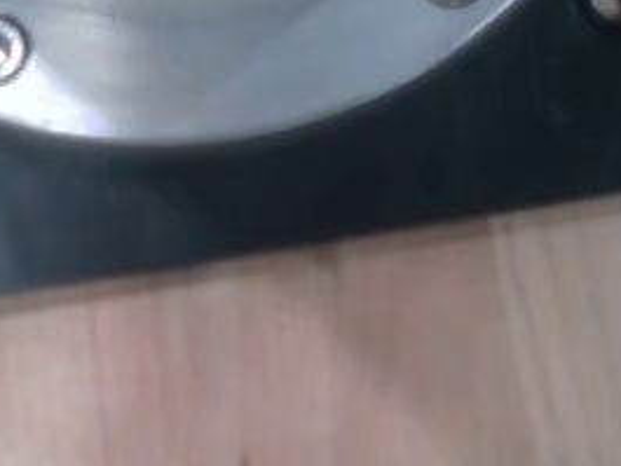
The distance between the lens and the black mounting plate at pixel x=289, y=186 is 0.173 meters.
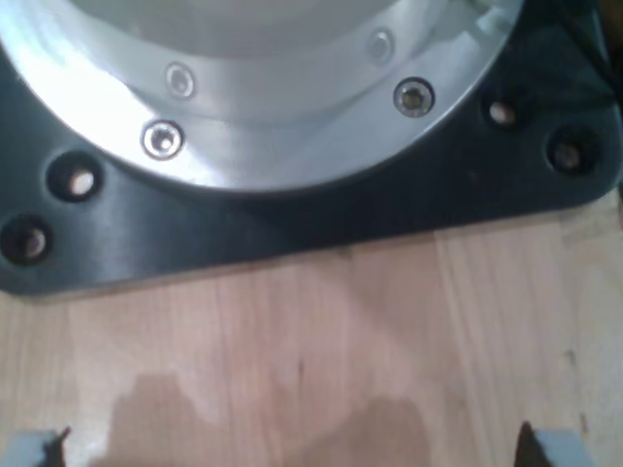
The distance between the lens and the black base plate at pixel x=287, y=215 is 0.173 meters.
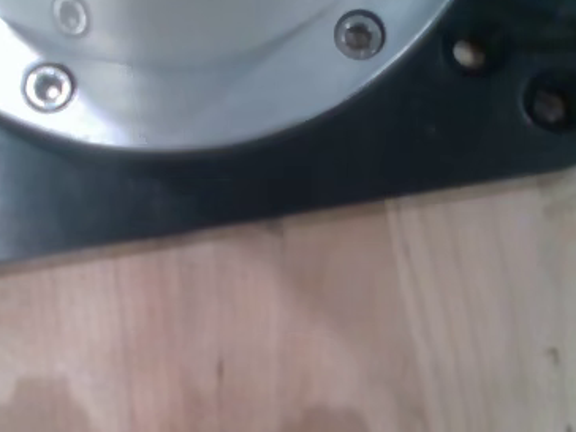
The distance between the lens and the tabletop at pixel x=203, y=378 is 0.172 meters.
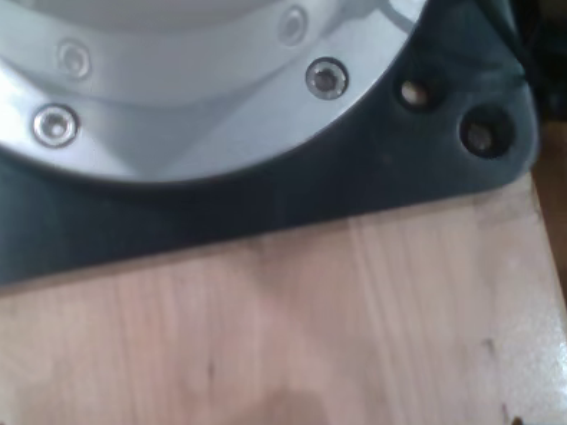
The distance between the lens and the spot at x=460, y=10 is 0.191 meters.
